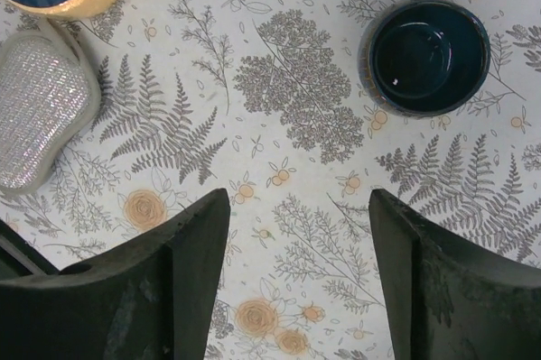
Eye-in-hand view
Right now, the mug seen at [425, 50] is 8.2 in from the gripper tips.
